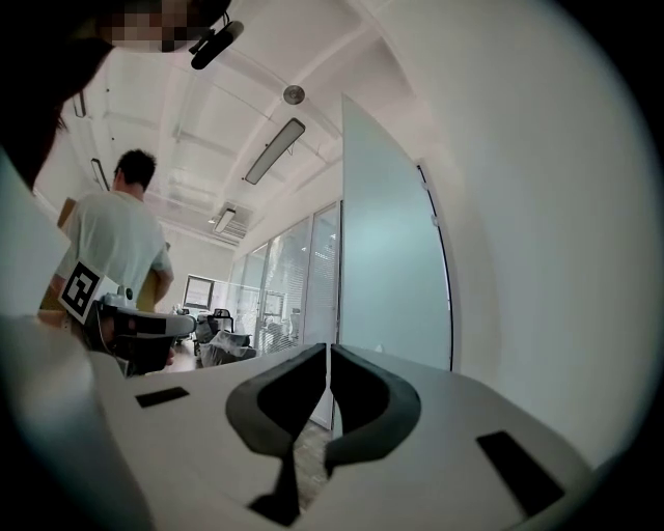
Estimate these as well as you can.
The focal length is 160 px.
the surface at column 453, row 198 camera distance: 89.1 centimeters
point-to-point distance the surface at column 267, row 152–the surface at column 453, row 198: 196.4 centimeters
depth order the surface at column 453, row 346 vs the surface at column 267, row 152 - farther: The surface at column 267, row 152
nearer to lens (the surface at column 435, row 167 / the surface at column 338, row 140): The surface at column 435, row 167
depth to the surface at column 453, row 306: 78.7 centimeters
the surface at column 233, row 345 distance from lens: 132.0 centimeters
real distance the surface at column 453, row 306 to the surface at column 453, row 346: 24.3 centimeters
